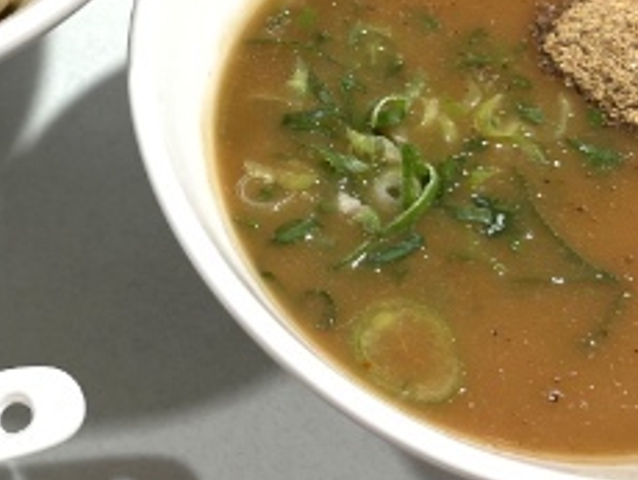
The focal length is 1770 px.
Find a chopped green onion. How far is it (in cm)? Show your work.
Location: (409, 350)
Opposite edges: (356, 317), (459, 389)
Apparent size = √((459 − 356)² + (389 − 317)²) = 126 px
Physical size ≈ 1.9 cm
Distance = focal length × physical size ÷ apparent size = 1770 × 1.9 ÷ 126 = 26.7 cm
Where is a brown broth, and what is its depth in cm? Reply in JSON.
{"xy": [564, 190], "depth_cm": 29.4}
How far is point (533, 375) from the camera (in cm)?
27.4
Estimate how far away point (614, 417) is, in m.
0.269
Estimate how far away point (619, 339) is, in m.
0.277
